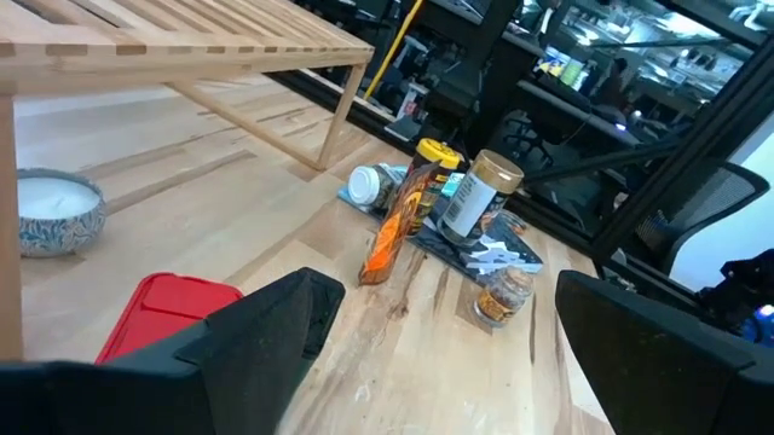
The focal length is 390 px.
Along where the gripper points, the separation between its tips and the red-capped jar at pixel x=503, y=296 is 0.248 m.
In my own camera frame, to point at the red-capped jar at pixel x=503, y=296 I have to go down.
